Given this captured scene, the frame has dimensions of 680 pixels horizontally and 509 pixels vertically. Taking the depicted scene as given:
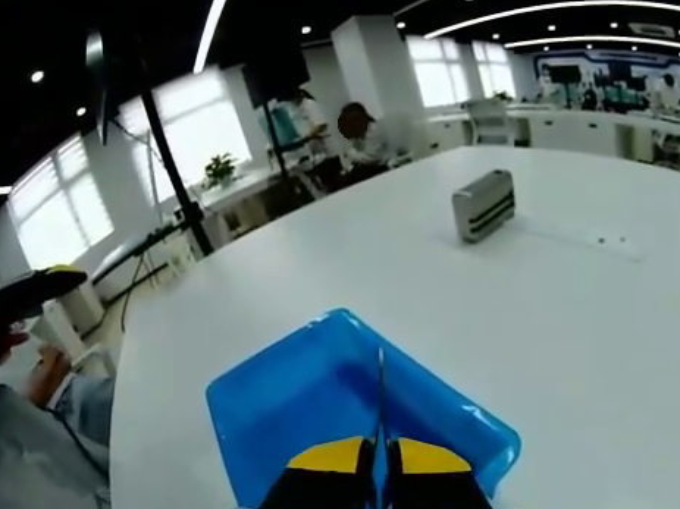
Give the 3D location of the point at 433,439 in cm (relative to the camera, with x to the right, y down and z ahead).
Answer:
(5.3, 10.8, 15.2)

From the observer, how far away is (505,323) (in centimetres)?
22.6

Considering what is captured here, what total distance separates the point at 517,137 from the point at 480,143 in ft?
1.213

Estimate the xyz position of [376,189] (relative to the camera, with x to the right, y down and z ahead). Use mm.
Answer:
(88, -160, 749)

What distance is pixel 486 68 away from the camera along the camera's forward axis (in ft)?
16.878

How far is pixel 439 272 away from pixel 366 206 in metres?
0.344

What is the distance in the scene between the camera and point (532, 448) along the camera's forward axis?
0.127 m

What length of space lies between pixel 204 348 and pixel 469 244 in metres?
0.351

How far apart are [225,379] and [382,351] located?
0.370 feet

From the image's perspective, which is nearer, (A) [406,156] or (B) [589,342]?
(B) [589,342]

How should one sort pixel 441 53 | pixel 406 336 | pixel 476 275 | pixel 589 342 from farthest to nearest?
pixel 441 53, pixel 476 275, pixel 406 336, pixel 589 342

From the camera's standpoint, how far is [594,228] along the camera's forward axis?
0.309 meters

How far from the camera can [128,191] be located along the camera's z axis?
339.4 centimetres

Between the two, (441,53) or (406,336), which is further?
(441,53)

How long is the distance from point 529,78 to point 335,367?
8.144 metres

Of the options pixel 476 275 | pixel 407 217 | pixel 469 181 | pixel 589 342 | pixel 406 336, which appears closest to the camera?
pixel 589 342

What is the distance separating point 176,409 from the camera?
0.251 metres

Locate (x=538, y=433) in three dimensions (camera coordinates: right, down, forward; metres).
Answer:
(0.116, 0.105, 0.133)

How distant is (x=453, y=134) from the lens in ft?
9.476

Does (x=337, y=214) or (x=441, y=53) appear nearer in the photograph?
(x=337, y=214)

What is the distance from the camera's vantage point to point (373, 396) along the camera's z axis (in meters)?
0.202

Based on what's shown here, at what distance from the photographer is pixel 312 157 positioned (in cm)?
220.7

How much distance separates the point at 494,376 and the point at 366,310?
5.90 inches
